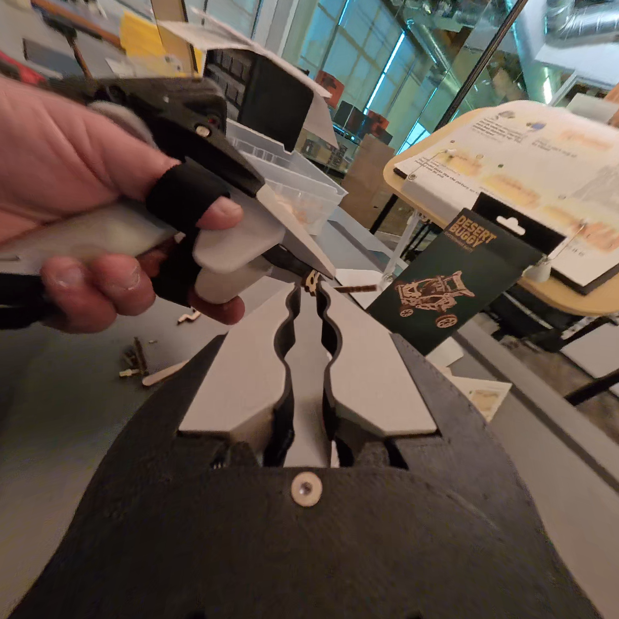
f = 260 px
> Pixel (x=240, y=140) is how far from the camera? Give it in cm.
52.0cm
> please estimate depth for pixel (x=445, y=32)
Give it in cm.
417.0cm
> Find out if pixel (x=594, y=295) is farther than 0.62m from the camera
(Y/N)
N
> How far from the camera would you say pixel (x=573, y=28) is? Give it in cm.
246.7cm
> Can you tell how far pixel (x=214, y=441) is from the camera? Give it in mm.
61mm
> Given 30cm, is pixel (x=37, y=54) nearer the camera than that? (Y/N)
N
